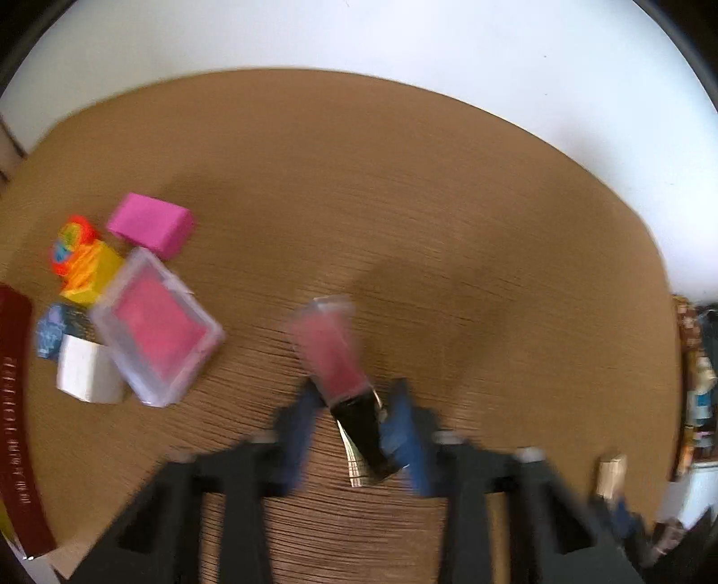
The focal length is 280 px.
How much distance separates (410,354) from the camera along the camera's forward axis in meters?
0.137

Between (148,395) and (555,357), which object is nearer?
(148,395)

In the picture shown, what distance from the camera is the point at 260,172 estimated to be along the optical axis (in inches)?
6.39

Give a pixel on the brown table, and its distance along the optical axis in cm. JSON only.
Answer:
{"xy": [426, 189], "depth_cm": 16.9}

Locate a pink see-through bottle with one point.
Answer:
(332, 351)

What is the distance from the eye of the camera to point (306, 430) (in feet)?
0.297

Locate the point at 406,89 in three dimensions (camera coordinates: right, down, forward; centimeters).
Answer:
(5.2, -22.2, 21.5)

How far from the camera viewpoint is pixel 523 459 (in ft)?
0.215

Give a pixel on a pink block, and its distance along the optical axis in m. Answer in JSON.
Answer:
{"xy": [153, 227], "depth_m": 0.125}

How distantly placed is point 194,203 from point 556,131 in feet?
1.269

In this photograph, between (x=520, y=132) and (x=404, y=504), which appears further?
(x=520, y=132)

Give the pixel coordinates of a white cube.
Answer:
(88, 373)

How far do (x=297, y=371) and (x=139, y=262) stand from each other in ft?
0.343

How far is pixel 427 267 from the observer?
0.495 feet

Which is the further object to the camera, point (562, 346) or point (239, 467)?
point (562, 346)

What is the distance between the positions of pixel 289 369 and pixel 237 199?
0.109m

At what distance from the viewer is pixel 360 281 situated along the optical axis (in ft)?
0.477

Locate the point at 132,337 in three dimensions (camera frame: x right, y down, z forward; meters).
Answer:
(-0.110, 0.014, 0.104)

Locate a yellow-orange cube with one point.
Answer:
(90, 274)

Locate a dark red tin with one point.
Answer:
(16,404)

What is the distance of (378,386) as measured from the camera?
13.2 cm

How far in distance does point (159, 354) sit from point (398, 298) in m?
0.123

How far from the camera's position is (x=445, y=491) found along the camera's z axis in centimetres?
6.4
